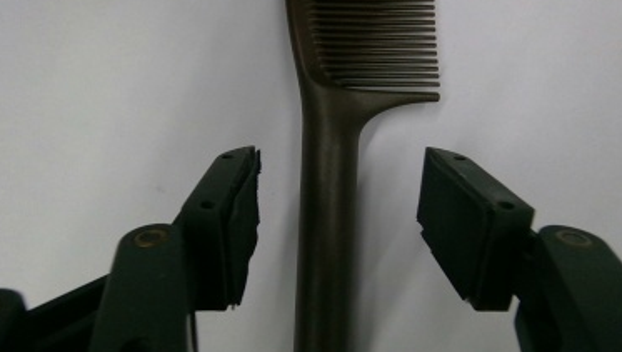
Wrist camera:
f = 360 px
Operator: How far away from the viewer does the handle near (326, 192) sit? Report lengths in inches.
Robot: 4.6 in
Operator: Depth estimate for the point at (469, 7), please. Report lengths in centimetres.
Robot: 12.3 cm
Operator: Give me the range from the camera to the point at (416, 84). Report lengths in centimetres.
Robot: 12.3 cm
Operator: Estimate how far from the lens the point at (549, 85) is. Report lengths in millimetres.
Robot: 120 mm
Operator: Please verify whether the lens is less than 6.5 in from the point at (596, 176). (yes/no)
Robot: yes
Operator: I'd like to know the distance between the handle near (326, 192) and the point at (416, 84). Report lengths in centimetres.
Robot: 4.8 cm
